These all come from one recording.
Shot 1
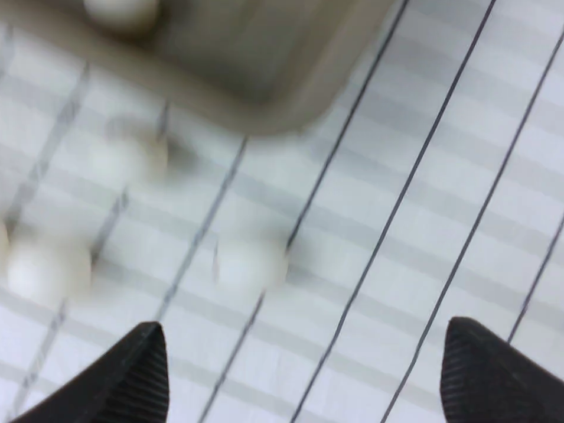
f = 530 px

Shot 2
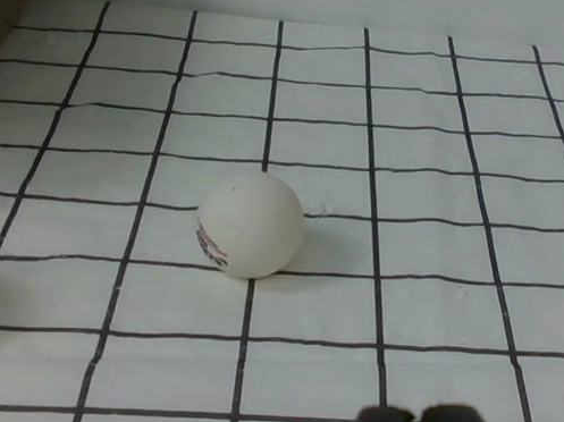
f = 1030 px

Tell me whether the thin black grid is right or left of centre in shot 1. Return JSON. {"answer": "right"}
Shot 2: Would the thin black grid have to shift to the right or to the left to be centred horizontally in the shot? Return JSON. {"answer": "left"}
